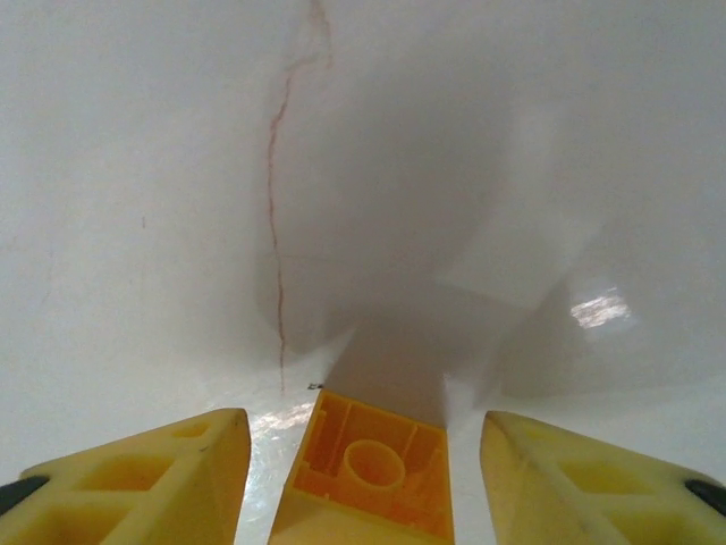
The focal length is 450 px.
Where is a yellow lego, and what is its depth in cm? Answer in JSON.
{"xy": [366, 483], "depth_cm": 8.6}
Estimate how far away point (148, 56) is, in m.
0.09
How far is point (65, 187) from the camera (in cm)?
9.6
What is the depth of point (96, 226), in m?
0.10
